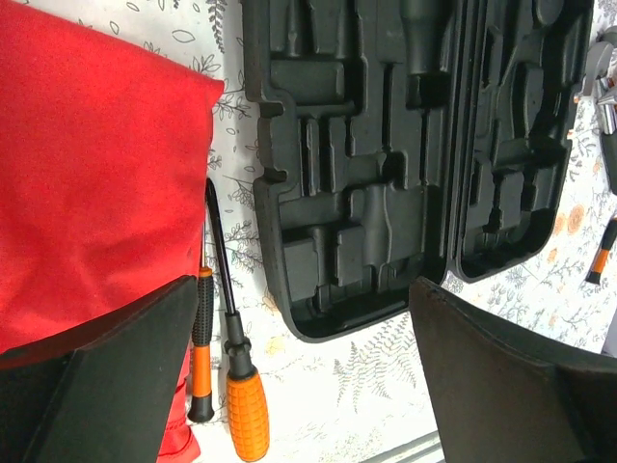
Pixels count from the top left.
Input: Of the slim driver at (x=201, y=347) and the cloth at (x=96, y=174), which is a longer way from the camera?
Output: The slim driver.
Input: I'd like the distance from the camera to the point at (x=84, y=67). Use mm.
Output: 149 mm.
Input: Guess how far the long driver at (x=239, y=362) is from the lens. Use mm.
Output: 229 mm.
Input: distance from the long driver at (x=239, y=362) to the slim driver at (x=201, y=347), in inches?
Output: 1.1 in.
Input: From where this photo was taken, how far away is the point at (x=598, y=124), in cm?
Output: 42.1 cm.
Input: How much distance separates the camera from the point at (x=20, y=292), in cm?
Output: 14.6 cm.
